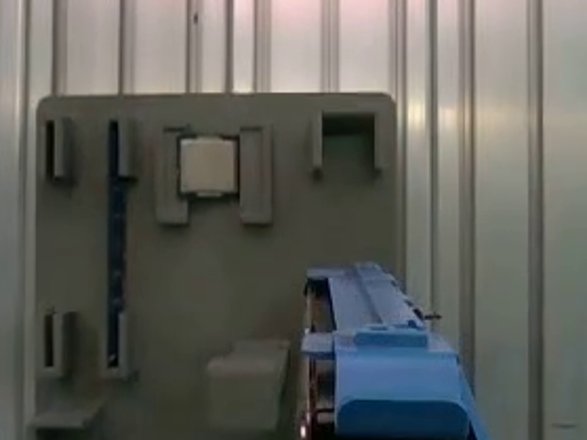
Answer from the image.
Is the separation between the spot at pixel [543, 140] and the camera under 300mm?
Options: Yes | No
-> No
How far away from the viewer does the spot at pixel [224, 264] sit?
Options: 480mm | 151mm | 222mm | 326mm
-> 480mm
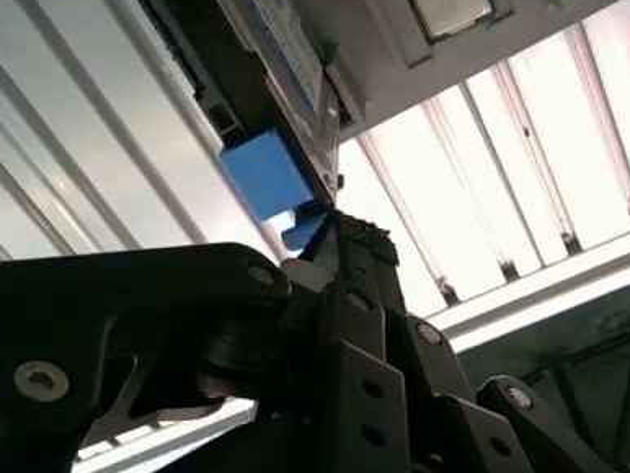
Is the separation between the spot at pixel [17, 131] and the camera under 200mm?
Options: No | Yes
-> No
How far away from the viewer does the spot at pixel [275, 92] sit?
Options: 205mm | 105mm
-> 205mm
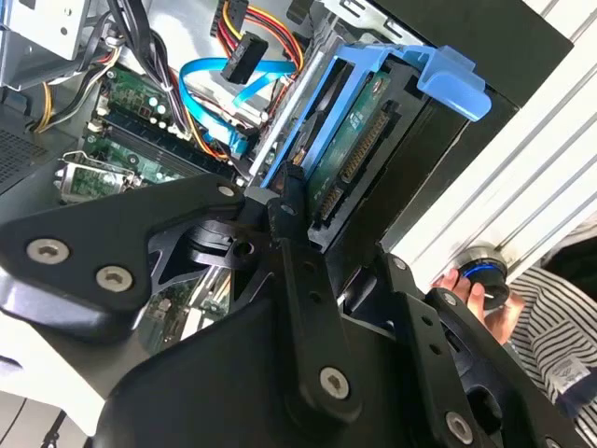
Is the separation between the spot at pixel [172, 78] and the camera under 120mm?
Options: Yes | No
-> No
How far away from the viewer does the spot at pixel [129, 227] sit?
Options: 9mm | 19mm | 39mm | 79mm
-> 79mm
